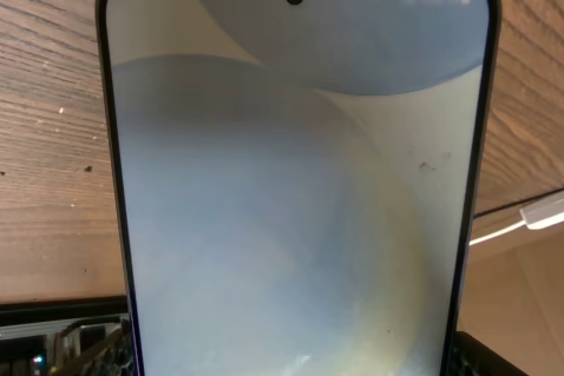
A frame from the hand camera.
how far from the phone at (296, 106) are the gripper tips right now
Measure in inches.
Approx. 2.3 inches.
